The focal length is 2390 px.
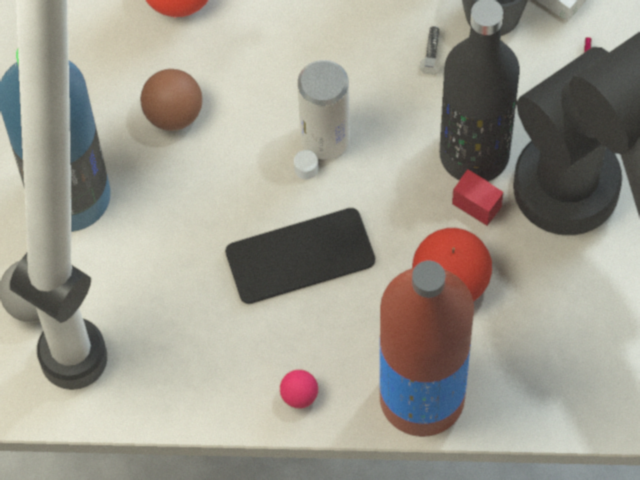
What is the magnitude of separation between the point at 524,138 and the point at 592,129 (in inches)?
12.86

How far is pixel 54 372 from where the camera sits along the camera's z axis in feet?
7.941

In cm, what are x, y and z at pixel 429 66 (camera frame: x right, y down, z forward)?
(11.8, -18.7, 257.4)

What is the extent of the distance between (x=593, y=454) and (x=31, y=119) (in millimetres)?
723

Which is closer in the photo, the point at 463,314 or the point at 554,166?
the point at 463,314

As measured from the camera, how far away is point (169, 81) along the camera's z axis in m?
2.519

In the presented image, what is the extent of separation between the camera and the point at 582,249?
2.502 m

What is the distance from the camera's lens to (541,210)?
8.147 feet

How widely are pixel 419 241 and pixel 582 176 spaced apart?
0.193 m

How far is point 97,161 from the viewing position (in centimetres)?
243.6

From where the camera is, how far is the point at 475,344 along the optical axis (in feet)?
8.074

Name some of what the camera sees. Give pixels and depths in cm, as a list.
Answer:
- bottle [424, 349]: 220.6 cm
- can [324, 109]: 244.0 cm

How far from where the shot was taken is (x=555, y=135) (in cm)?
232.5

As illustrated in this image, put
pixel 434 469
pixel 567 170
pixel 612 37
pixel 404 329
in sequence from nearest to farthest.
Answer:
1. pixel 404 329
2. pixel 567 170
3. pixel 612 37
4. pixel 434 469

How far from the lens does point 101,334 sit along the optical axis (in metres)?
2.439

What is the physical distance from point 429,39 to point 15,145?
495mm

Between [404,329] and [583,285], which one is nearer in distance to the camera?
[404,329]

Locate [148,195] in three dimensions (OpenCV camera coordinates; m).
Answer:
(-0.183, -0.047, 2.538)
